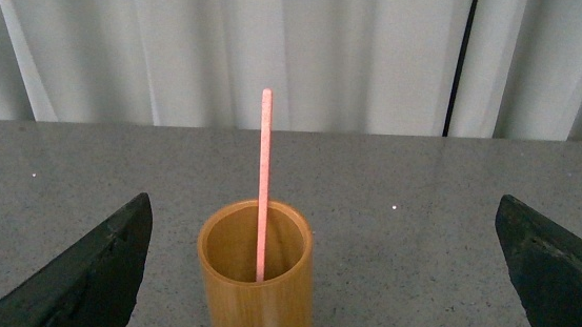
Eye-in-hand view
### Determine the left-right offset of the chopstick from the fingertips. I need it in m. Digits only. Use signs: + is right.
-0.022

### How far should you strafe to line up with the holder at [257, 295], in m? Digits only. Count right as positive.
-0.024

### What's the approach distance from the fingertips to the chopstick, in m? Digits only.
0.170

### How far forward, along the gripper's axis, is the holder from the tips of the jaws, in m? Digits only.
0.093

